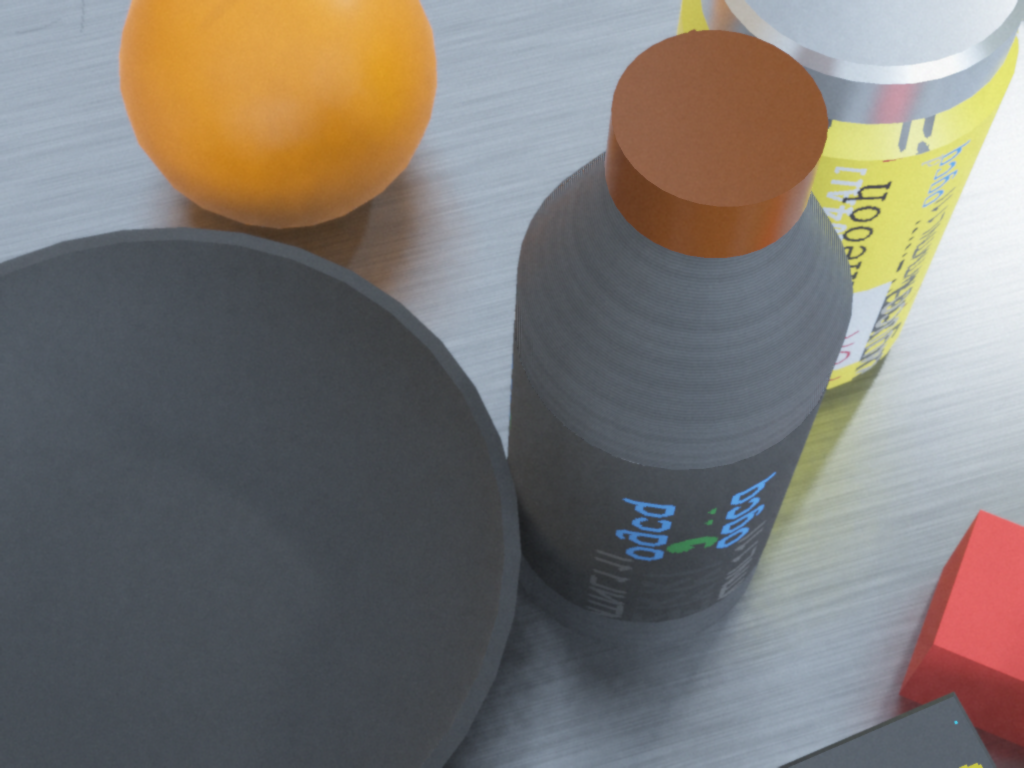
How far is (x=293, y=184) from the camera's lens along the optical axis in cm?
36.3

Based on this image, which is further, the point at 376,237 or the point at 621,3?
the point at 621,3

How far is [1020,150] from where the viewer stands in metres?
0.42

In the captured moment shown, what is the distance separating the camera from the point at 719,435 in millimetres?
271

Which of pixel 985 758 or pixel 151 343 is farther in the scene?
pixel 151 343

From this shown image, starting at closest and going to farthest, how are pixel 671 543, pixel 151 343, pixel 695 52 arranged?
pixel 695 52 → pixel 671 543 → pixel 151 343

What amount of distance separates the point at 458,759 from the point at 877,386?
0.12 m

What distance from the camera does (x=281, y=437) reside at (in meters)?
0.37

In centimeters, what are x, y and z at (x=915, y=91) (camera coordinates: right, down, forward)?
(6.6, -4.8, 28.9)

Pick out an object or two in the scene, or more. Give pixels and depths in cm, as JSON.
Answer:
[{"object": "bottle", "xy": [674, 342], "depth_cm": 26.0}]

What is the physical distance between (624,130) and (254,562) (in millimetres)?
153

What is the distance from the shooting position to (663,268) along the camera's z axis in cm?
25.3

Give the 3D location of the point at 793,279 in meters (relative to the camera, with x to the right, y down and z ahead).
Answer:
(0.041, -0.015, 0.260)

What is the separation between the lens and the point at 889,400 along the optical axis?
38.4 cm

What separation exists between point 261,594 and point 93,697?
0.04m

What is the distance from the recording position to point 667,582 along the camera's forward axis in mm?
325

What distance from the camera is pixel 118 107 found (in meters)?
0.42
